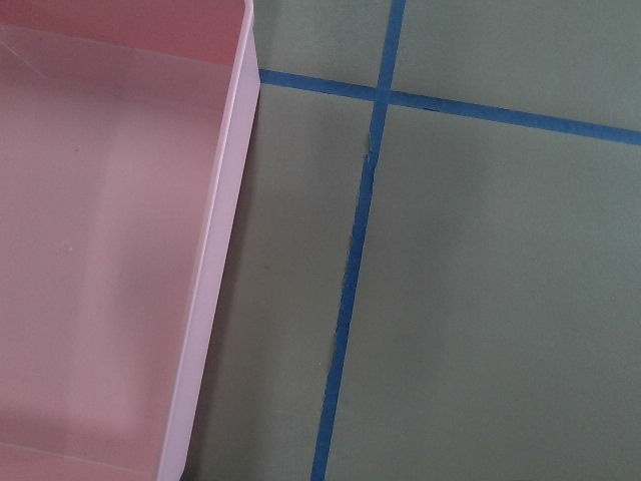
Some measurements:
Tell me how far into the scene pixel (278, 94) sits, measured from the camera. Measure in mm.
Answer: About 341 mm.
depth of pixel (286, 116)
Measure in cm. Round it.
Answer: About 34 cm.
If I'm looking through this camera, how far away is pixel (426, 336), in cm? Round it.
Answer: About 34 cm.
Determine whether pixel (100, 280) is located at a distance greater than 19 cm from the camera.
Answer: Yep.
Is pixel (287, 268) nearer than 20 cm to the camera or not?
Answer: Nope.
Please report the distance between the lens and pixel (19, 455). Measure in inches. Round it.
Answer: About 13 in.
